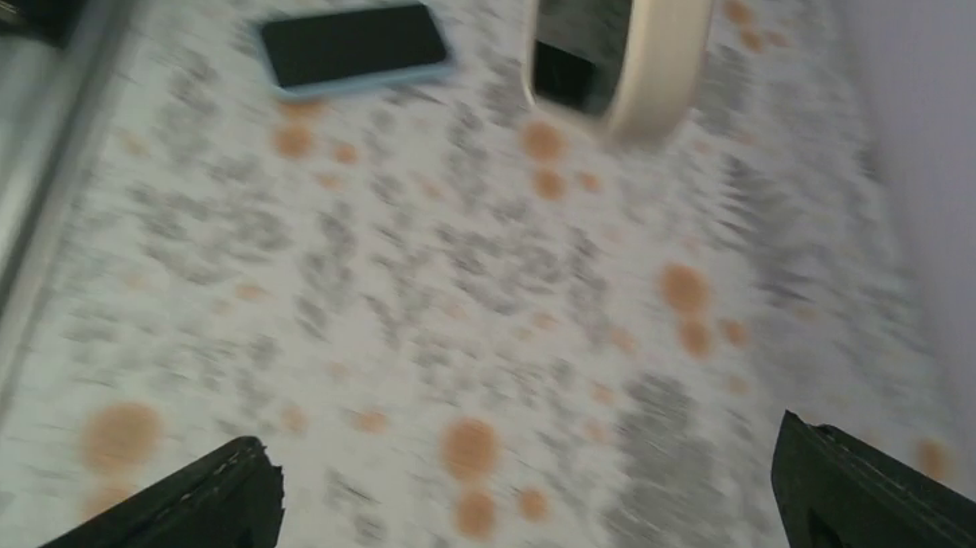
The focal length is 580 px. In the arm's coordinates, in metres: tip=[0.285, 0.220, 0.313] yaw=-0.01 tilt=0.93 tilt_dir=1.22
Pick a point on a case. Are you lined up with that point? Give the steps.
Case: pixel (675, 27)
Spot straight below the gripper: (342, 498)
Offset right in the picture ≈ 0.001 m
Offset up in the picture ≈ 0.055 m
Picture right, in the arm's axes = (cos(yaw), sin(yaw)) = (cos(-0.01), sin(-0.01)) = (1.000, -0.010)
Picture up, in the arm's axes = (-sin(yaw), cos(yaw)) = (0.010, 1.000)
Move = offset right · picture right + offset up · picture up = 0.001 · (1.000, -0.010) + 0.055 · (0.010, 1.000) = (0.002, 0.055) m
Target = tip + move = (0.285, 0.220) + (0.002, 0.055) = (0.287, 0.275) m
Length of the move = √(0.002² + 0.055²) = 0.055 m
Lined up (within 0.02 m)? 0.055 ≥ 0.02, so no
